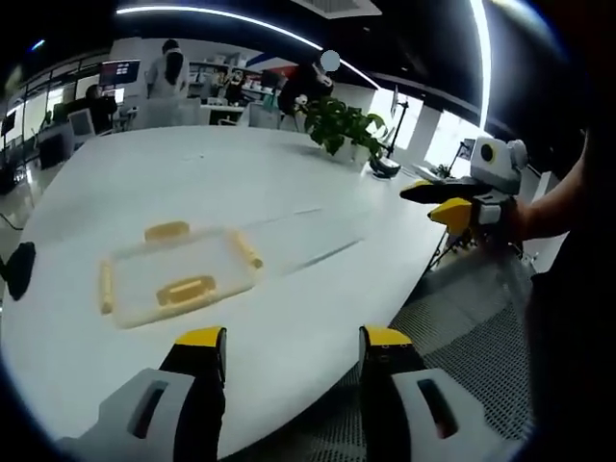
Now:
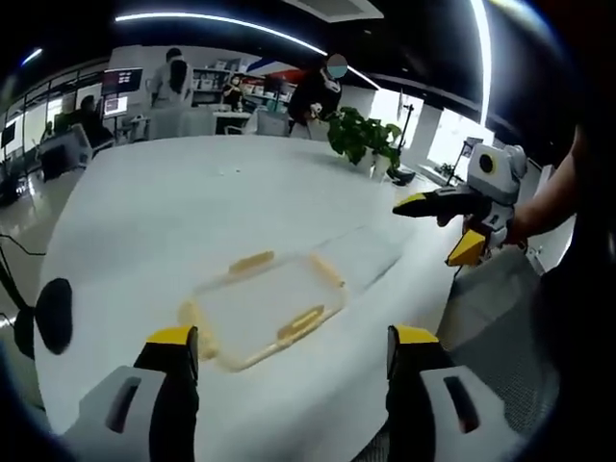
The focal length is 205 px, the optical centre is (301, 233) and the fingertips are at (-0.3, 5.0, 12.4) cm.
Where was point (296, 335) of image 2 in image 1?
[184, 304]
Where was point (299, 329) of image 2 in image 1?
[184, 298]
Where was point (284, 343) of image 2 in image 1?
[172, 310]
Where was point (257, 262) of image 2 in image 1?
[171, 232]
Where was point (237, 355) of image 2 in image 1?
[125, 314]
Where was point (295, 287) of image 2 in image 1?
[205, 260]
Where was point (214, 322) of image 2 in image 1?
[119, 284]
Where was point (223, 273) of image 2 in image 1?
[141, 241]
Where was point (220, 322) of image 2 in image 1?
[125, 284]
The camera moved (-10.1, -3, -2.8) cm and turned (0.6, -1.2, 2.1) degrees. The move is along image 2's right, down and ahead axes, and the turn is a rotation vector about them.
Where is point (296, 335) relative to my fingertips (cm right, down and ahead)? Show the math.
Same point in image 1: (184, 304)
Lens distortion: too large to triangulate
Estimated depth ≈ 18.9 cm
Right of the camera ≈ -0.5 cm
Down from the camera ≈ 10.4 cm
Offset = (right, down, depth) - fingertips = (-0.5, 10.4, 18.9) - (-0.3, 5.0, 12.4) = (-0.2, 5.4, 6.5) cm
If I closed now, would that point be between the fingertips? no
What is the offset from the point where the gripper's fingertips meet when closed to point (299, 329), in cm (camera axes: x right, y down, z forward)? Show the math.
Same point in image 1: (184, 298)
Lens distortion: too large to triangulate
Estimated depth ≈ 18.8 cm
Right of the camera ≈ -0.2 cm
Down from the camera ≈ 9.6 cm
Offset = (right, down, depth) - fingertips = (-0.2, 9.6, 18.8) - (-0.3, 5.0, 12.4) = (0.1, 4.6, 6.4) cm
If I closed now, would that point be between the fingertips? no
